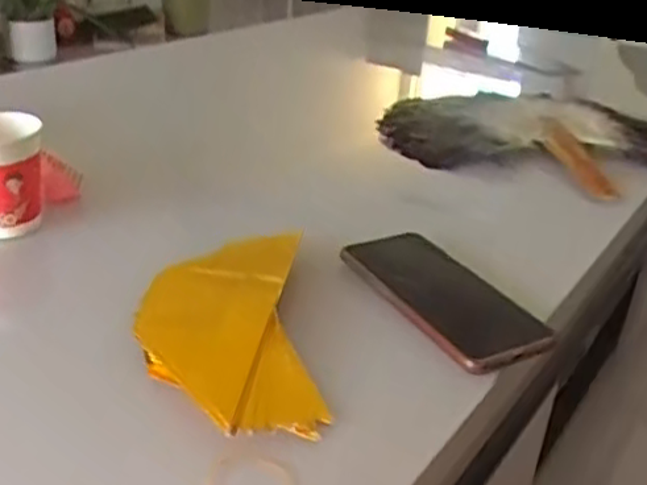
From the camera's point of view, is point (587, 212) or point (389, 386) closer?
point (389, 386)

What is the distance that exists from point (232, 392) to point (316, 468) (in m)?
0.061

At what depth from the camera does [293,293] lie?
580mm

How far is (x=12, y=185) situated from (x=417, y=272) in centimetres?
31.2

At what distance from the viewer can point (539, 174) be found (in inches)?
29.38

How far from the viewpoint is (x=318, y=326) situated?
1.856ft

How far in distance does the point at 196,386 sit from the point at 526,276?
2.159 feet

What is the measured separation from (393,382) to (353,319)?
59 millimetres

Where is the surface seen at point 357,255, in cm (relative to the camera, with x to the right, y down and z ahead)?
(2.6, 1.0, 56.8)

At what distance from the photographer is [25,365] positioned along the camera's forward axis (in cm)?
61.6

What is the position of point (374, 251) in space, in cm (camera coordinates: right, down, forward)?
(4.0, 0.7, 57.5)

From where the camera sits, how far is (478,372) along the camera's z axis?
1.524 feet

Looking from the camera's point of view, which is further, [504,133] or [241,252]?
[504,133]

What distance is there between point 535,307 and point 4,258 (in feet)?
2.305

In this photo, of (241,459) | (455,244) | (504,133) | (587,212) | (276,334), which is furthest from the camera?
(455,244)

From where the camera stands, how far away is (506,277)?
3.243ft

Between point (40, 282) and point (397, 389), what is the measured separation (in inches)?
12.57

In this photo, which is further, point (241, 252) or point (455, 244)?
point (455, 244)

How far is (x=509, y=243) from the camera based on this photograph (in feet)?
3.000

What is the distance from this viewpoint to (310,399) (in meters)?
0.429

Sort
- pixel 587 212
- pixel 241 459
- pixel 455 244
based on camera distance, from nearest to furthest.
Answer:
pixel 241 459, pixel 587 212, pixel 455 244

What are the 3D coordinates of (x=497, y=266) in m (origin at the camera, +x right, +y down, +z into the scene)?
(0.228, 0.032, 0.977)

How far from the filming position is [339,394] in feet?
1.778
